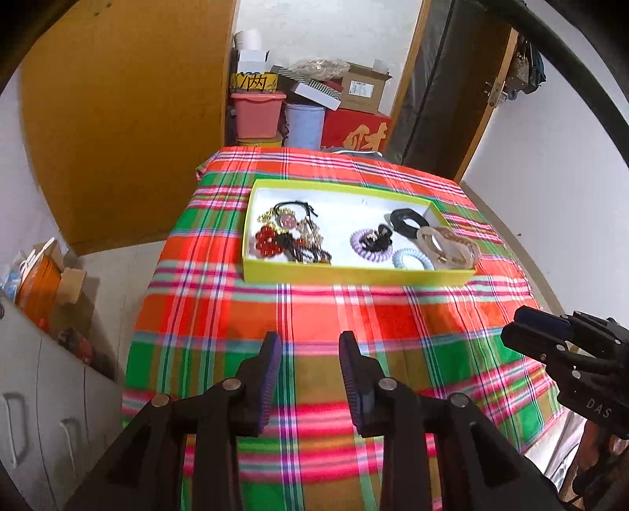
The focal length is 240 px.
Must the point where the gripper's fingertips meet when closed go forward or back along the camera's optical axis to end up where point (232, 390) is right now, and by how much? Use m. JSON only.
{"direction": "back", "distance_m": 0.055}

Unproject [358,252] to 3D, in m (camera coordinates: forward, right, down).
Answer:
(0.281, 0.055, -0.026)

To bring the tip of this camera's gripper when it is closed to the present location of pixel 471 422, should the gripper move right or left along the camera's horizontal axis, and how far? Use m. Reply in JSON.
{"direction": "right", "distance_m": 0.049}

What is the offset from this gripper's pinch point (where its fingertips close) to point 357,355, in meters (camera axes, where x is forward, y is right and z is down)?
(-0.033, 0.020, 0.000)

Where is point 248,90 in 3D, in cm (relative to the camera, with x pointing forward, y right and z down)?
(73.0, -25.2, -72.9)

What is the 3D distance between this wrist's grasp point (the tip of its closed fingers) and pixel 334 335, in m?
0.09

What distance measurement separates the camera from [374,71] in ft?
2.75

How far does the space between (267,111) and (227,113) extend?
18.2 cm

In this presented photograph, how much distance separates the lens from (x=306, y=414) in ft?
0.54

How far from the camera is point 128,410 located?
129mm

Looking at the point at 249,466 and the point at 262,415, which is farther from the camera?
the point at 249,466

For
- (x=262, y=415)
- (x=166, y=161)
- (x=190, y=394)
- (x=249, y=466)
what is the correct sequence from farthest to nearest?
(x=166, y=161) > (x=190, y=394) > (x=249, y=466) > (x=262, y=415)

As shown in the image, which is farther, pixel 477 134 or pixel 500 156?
pixel 500 156

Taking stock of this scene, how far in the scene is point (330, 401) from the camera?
17.3 cm

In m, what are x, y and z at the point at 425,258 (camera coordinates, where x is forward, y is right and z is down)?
(0.295, 0.151, -0.022)

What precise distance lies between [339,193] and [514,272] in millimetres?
350

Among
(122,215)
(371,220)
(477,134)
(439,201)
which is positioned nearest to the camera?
(371,220)

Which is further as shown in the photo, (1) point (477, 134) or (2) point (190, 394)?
(1) point (477, 134)

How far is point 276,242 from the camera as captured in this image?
247mm

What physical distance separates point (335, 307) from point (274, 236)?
0.09m

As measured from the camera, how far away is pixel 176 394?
0.15 meters

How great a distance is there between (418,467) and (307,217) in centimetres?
29.1

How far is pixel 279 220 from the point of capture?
29.1 centimetres

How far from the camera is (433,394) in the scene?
7.27 inches

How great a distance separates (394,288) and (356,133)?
115.8cm

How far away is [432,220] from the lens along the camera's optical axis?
1.149 feet

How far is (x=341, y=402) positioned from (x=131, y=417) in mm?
175
